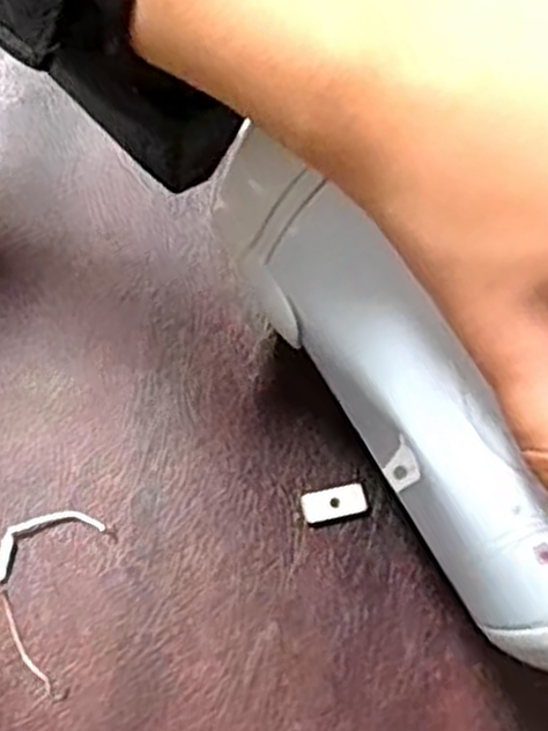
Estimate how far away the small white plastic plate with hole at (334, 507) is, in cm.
38.5
